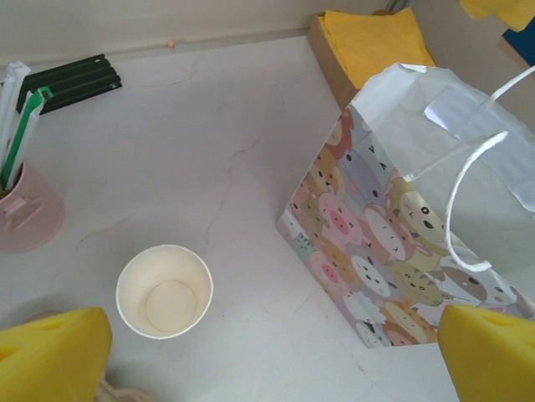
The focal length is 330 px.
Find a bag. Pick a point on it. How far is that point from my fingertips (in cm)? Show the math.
Where the fingertips would meet: pixel (273, 323), depth ≈ 9.4 cm
Bag: pixel (363, 222), depth ≈ 29.0 cm
Ahead = object depth − fingertip depth = 29.0 − 9.4 = 19.6 cm
Right of the fingertips ≈ 8.2 cm
Down from the fingertips ≈ -1.6 cm
Total distance = √(ahead² + right² + down²) = √(19.6² + 8.2² + (-1.6)²) = 21.3 cm
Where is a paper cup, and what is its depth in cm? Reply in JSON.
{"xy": [164, 292], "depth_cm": 40.5}
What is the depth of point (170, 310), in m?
0.398
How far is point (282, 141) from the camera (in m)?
0.554
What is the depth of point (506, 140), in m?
0.292
